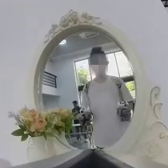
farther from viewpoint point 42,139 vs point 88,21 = point 88,21
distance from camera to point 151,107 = 39.1 centimetres
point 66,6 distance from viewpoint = 60.2 centimetres
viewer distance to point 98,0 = 55.3 centimetres
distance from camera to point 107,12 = 52.4 centimetres
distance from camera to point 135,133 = 39.0 centimetres
